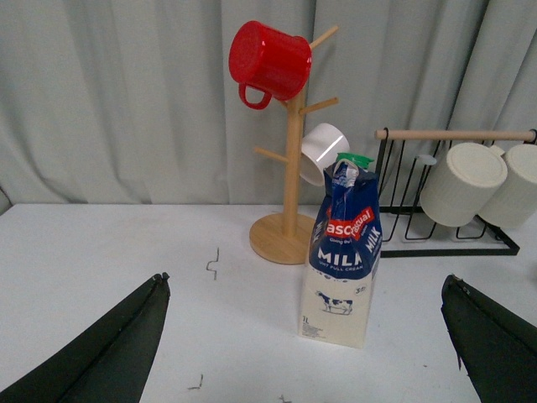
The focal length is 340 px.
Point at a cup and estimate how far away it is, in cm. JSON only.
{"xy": [269, 59], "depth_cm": 34.9}
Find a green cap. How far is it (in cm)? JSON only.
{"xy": [362, 161], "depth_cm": 30.2}
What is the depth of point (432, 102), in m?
0.506
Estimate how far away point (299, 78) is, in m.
0.378
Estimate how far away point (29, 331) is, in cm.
38.7
